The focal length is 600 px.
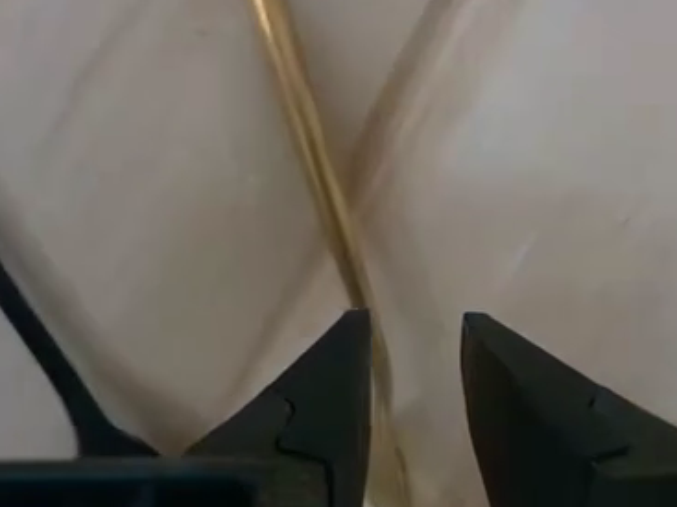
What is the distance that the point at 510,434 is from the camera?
3.16 inches

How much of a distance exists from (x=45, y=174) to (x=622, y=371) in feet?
0.45

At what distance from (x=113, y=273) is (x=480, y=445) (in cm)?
8.3

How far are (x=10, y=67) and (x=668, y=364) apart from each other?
0.520 feet

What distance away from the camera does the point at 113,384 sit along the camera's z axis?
0.14m

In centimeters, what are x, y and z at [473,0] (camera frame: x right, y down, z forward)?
(2.8, -5.2, 12.0)

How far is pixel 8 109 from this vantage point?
122mm

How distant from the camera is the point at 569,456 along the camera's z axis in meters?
0.06

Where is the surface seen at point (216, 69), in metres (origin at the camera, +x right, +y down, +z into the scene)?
(-0.025, -0.038, 0.121)

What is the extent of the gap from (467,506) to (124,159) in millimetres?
113

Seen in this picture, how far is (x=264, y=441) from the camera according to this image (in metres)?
0.06

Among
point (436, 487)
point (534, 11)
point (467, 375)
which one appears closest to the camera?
point (467, 375)

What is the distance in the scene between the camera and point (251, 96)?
12.2cm

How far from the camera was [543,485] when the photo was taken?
70 mm

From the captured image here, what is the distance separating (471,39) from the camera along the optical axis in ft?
0.40

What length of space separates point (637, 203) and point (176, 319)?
105 mm

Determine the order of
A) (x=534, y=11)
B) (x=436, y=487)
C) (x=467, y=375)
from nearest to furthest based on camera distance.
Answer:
(x=467, y=375), (x=534, y=11), (x=436, y=487)

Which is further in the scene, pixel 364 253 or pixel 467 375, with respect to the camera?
pixel 364 253

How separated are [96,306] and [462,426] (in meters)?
0.09

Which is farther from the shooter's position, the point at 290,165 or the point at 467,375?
the point at 290,165

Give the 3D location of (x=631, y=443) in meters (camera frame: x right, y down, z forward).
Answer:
(0.030, 0.019, 0.060)

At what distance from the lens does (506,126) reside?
0.12m

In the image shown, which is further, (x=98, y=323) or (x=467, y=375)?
(x=98, y=323)
